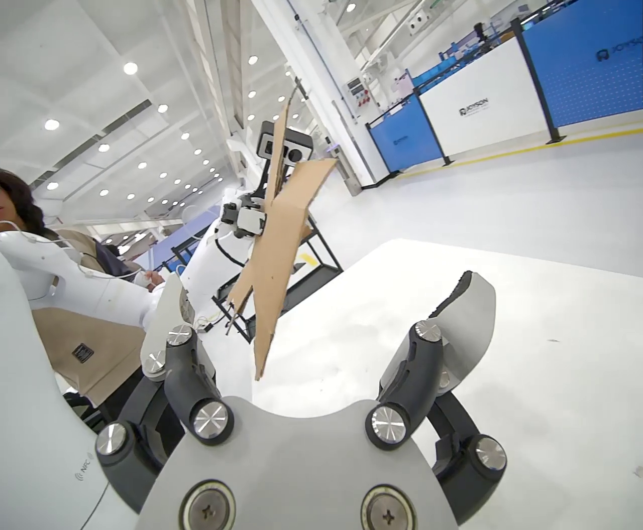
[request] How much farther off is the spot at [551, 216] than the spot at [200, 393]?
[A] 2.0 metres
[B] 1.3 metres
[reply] B
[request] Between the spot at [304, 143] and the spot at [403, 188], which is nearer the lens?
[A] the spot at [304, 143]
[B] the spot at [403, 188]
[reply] A
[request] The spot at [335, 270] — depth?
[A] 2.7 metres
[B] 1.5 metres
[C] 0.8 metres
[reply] B
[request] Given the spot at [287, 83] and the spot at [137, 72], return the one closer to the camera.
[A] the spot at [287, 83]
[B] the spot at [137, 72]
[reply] B
